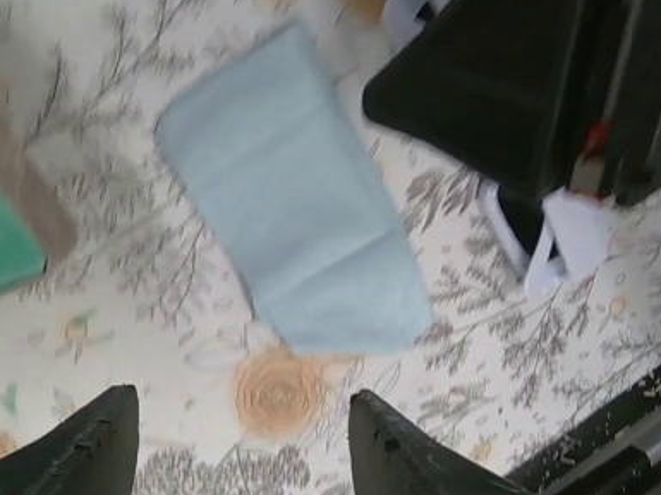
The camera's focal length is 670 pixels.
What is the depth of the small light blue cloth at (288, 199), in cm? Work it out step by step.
True size ~ 13.0 cm
Edges: (222, 68), (366, 353)
Size in pixels = sqrt((366 - 222)**2 + (353 - 68)**2) = 319 px
Depth = focal length * true size / size in pixels = 670 * 13.0 / 319 = 27.3 cm
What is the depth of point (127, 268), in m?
0.252
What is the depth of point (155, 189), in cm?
24.8
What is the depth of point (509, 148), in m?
0.185
